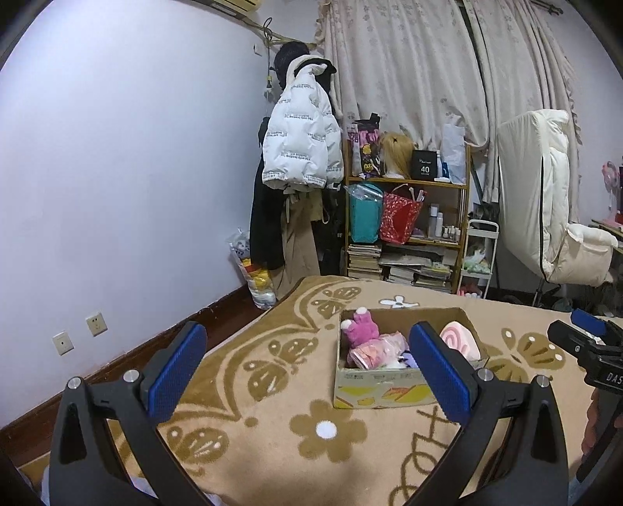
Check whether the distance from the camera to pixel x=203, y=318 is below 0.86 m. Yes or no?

No

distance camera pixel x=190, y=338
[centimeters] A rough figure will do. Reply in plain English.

In camera coordinates, pixel x=190, y=338 has a depth of 9 cm.

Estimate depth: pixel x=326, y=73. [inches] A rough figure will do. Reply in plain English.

The camera is separated from pixel x=326, y=73 by 45 in.

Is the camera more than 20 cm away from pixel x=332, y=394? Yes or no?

Yes

